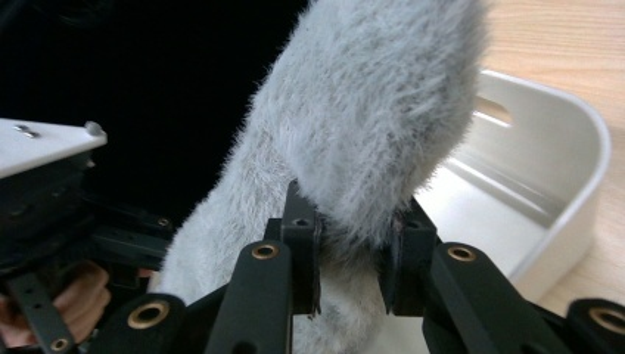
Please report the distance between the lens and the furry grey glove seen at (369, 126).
roughly 7.7 centimetres
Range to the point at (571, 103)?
roughly 13.5 centimetres
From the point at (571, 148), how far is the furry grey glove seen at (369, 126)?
roughly 13.5 centimetres
